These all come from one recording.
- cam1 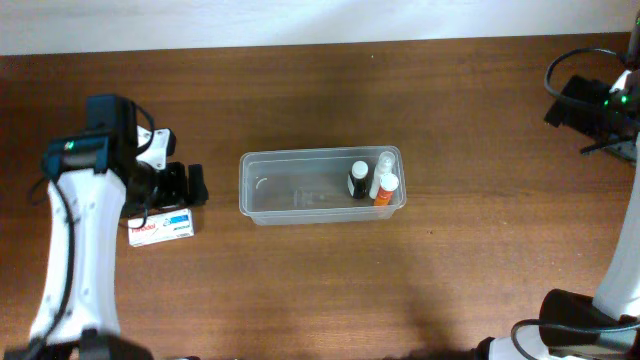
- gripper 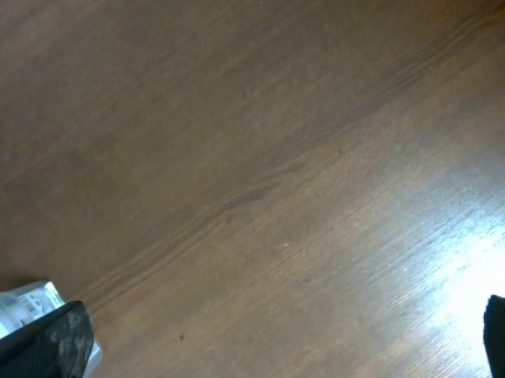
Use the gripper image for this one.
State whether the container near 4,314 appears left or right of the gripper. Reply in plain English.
The container near 4,314? left.
